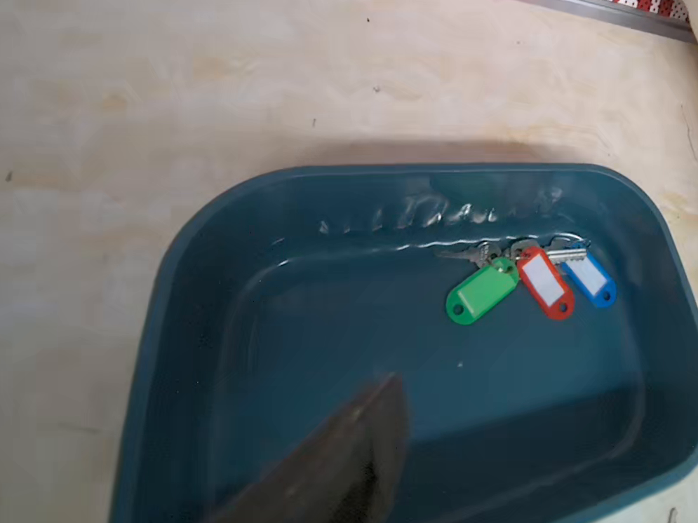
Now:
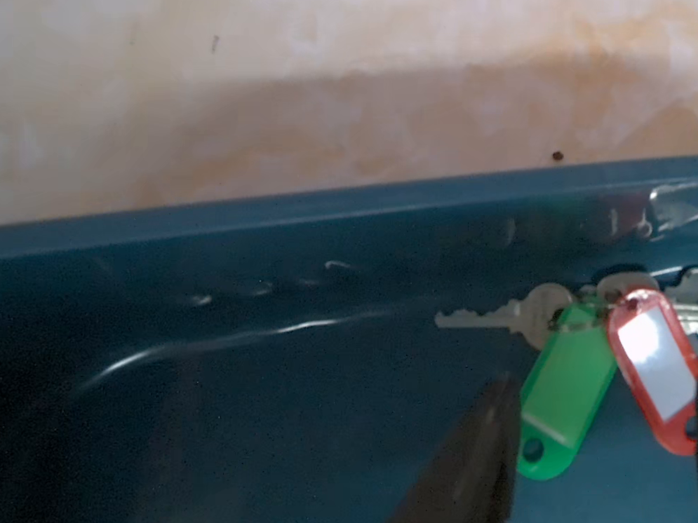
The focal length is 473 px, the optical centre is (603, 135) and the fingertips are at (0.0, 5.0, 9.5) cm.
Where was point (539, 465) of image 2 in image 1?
[461, 316]
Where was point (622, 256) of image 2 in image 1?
[523, 230]
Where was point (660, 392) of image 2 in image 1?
[544, 292]
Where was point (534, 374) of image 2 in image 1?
[473, 276]
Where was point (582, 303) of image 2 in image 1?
[504, 255]
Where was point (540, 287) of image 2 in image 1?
[485, 242]
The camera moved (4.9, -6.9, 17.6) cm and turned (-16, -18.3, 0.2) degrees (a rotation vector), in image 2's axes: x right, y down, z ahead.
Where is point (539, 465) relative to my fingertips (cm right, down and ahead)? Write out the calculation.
Same point in image 1: (461, 316)
Lens distortion: small
Corrected for the turn = (461, 316) rotated by (16, 18.3, -0.2) degrees = (621, 171)
Disparity in y = 171 − 465 = -294 px
Pixels from centre = 171 − 135 = 36 px
Depth = (focal length × move down − pixels from centre × move ahead) ÷ disparity = (473 × (-6.9) − 36 × 17.6) ÷ (-294) = (-3263.7 − 633.6) ÷ (-294) = -3897.3 ÷ (-294) = 13.3 cm
Right of the camera ≈ -1.8 cm
Down from the camera ≈ 8.7 cm
From the fingertips = (right, down, depth) − fingertips = (-1.8, 8.7, 13.3) − (0.0, 5.0, 9.5) = (-1.8, 3.7, 3.8) cm
Between the fingers? no
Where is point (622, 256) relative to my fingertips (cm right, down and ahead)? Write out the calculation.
Same point in image 1: (523, 230)
Lens distortion: small
Corrected for the turn = (523, 230) rotated by (16, 18.3, -0.2) degrees = (677, 95)
Disparity in y = 95 − 256 = -161 px
Pixels from centre = 95 − 135 = -40 px
Depth = (focal length × move down − pixels from centre × move ahead) ÷ disparity = (473 × (-6.9) − (-40) × 17.6) ÷ (-161) = (-3263.7 − (-704)) ÷ (-161) = -2559.7 ÷ (-161) = 15.9 cm
Right of the camera ≈ 0.6 cm
Down from the camera ≈ 3.8 cm
From the fingertips = (right, down, depth) − fingertips = (0.6, 3.8, 15.9) − (0.0, 5.0, 9.5) = (0.6, -1.2, 6.4) cm
Between the fingers? no
